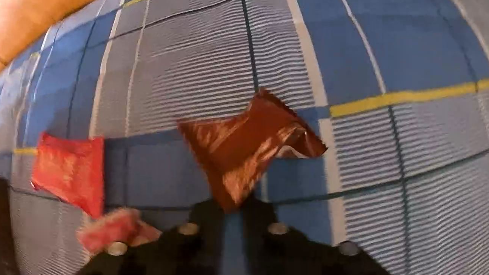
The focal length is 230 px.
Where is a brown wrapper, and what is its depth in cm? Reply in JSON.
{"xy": [250, 148], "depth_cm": 10.9}
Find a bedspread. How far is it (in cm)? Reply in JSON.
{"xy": [407, 197], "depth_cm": 9.5}
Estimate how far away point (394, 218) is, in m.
0.094
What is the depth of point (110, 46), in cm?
19.8
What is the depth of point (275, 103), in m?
0.119
